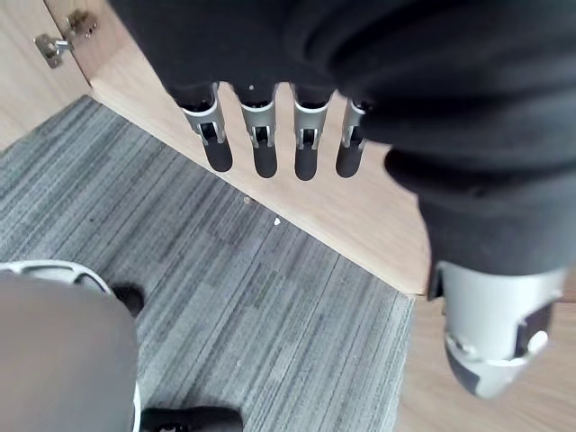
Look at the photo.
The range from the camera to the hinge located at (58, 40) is 391 millimeters.
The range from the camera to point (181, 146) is 557 millimeters.
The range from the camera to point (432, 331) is 554 millimeters.
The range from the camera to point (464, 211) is 47 millimeters.
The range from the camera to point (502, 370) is 66 millimeters.
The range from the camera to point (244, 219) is 595 millimeters.
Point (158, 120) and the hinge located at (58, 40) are 168 millimeters apart.
